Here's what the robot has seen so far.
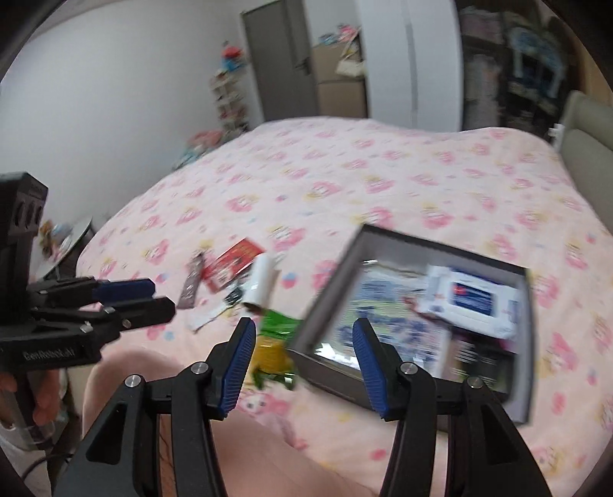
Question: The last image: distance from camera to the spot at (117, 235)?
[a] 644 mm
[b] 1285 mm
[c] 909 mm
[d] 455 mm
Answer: a

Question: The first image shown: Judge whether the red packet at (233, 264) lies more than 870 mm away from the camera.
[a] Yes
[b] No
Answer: b

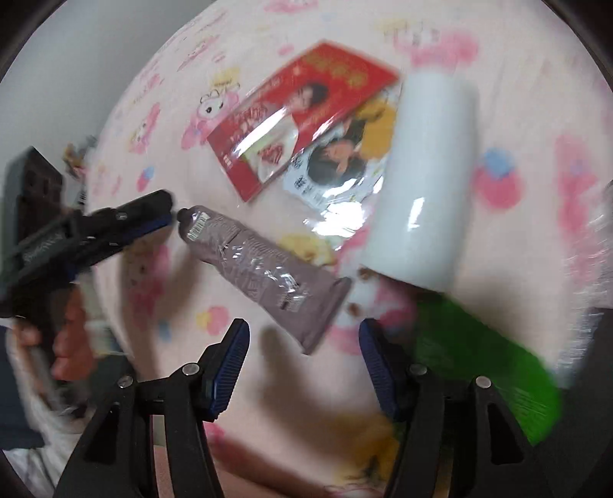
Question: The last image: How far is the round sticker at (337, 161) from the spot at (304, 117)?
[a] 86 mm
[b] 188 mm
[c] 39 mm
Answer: c

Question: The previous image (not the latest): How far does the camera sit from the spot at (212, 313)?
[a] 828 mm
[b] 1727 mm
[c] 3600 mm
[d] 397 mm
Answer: d

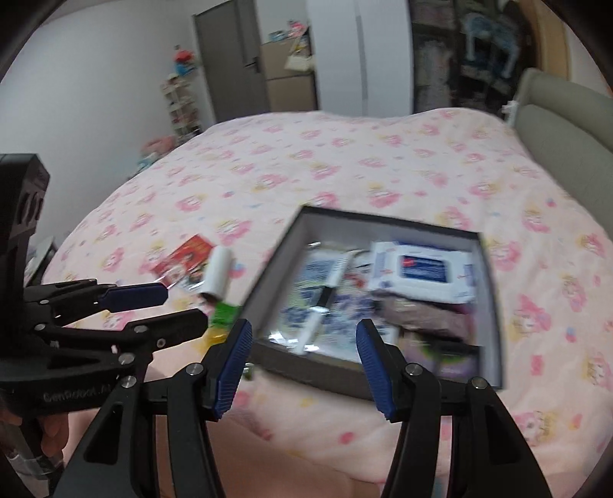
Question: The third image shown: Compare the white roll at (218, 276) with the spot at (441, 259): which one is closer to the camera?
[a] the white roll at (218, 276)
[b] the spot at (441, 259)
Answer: b

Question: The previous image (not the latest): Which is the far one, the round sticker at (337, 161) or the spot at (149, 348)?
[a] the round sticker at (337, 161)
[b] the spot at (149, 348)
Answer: b

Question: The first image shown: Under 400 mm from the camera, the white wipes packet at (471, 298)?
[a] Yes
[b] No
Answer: a

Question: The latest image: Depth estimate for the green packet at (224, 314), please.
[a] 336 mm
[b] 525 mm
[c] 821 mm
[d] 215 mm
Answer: a

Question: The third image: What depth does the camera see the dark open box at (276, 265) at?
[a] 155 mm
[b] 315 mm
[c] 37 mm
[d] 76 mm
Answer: b

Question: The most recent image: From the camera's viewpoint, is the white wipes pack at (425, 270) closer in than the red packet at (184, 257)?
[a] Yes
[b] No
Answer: a

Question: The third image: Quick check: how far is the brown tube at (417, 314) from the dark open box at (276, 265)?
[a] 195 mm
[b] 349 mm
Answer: a

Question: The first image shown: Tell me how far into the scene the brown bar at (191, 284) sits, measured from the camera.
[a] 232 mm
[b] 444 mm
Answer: b

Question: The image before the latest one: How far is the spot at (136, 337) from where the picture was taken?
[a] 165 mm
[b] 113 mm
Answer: a

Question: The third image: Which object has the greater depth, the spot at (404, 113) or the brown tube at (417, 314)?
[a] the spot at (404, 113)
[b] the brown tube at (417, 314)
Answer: a

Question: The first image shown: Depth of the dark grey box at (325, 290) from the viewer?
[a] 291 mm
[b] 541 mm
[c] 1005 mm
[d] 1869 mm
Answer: a

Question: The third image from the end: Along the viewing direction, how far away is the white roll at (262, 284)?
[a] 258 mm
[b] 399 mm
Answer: b

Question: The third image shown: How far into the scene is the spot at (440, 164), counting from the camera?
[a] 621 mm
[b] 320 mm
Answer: a

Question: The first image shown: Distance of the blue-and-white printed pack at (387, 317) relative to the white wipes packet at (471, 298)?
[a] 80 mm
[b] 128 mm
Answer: b

